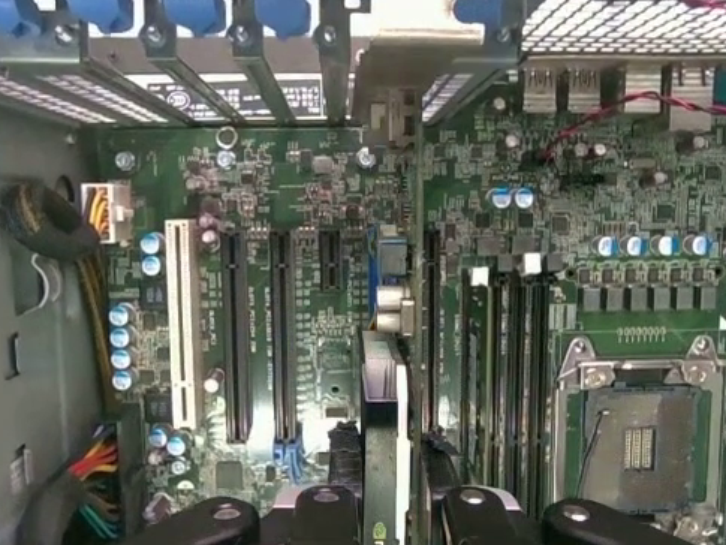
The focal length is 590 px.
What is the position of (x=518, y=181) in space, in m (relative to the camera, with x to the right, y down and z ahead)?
(0.066, -0.038, 0.249)

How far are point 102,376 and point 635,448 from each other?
23.4 cm

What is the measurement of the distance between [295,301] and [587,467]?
149mm

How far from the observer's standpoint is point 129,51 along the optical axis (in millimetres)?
144

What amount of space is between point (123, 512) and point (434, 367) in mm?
140

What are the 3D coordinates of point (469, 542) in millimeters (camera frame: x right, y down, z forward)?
(16, 42, 90)

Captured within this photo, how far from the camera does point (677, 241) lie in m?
0.250

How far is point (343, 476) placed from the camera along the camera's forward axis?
0.128 metres

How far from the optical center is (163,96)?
18.7 centimetres

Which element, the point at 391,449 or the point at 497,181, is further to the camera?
the point at 497,181

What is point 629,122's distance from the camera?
0.246m

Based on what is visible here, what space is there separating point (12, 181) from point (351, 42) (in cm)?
12.5

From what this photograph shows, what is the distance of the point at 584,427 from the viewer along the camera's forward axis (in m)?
0.260

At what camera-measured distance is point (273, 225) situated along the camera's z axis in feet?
0.813

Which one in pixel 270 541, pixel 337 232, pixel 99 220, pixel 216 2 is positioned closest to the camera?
pixel 270 541

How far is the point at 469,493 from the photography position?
0.111 meters

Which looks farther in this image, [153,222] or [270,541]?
[153,222]
